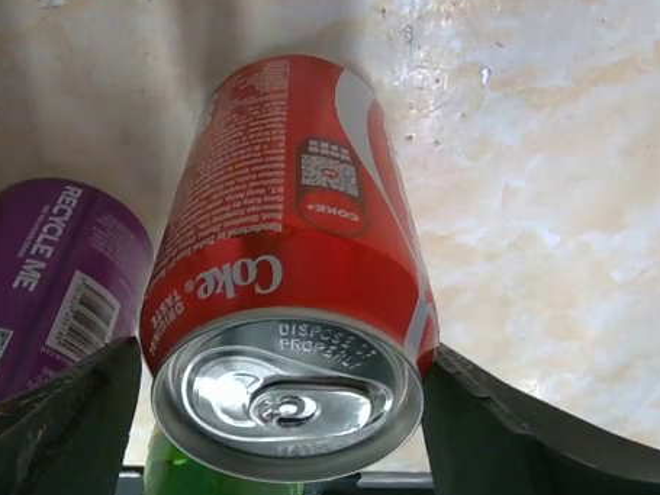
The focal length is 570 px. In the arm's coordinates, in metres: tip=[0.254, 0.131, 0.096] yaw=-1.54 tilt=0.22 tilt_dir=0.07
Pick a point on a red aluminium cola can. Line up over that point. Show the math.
Red aluminium cola can: pixel (290, 325)
Spot straight below the gripper: (278, 343)
Gap right in the image ~ 0.003 m
Gap up in the image ~ 0.036 m
Image right, in the arm's axes = (cos(yaw), sin(yaw)) = (cos(-1.54), sin(-1.54)) = (0.031, -1.000)
Image up, in the arm's axes = (-sin(yaw), cos(yaw)) = (1.000, 0.031)
Move = gap right * image right + gap up * image up = 0.003 * (0.031, -1.000) + 0.036 * (1.000, 0.031) = (0.036, -0.002) m
Target = tip + move = (0.254, 0.131) + (0.036, -0.002) = (0.290, 0.129) m
Distance to move = sqrt(0.036**2 + (-0.002)**2) = 0.036 m
Lined up before the move (within 0.02 m)? 0.036 >= 0.02, so no
